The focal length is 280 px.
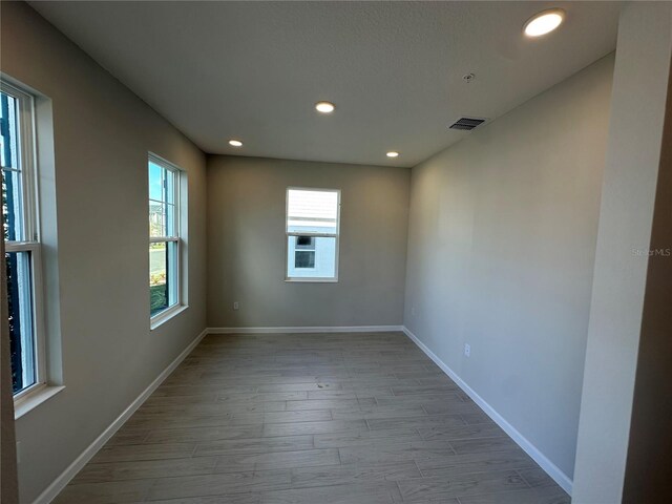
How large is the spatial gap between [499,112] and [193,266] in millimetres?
3552

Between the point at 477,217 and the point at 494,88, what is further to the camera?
the point at 477,217

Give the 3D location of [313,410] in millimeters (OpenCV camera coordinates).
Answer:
(-189, 1326, 2373)

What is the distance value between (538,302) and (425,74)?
5.59 feet

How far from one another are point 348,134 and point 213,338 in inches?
124

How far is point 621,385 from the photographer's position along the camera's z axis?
3.62ft

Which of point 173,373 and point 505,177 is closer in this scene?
point 505,177

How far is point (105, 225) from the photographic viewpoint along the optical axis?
1.90m

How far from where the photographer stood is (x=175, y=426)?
212 cm

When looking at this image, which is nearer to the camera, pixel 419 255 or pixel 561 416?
pixel 561 416

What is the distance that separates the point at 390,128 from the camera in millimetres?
2695

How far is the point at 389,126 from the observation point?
2643 millimetres

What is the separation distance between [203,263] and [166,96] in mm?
2205

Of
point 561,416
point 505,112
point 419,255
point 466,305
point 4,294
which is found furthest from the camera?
point 419,255

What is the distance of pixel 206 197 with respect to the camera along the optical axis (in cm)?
388

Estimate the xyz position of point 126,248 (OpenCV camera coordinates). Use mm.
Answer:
(-1594, -28, 2152)

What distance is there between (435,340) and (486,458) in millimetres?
1534

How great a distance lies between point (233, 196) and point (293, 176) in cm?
88

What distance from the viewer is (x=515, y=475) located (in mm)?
1795

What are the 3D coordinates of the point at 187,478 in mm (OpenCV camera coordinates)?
(-883, 1344, 1680)

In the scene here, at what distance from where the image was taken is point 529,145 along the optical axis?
6.73 ft

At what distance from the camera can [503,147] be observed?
7.57 feet

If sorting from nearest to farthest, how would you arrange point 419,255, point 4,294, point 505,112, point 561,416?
point 4,294, point 561,416, point 505,112, point 419,255
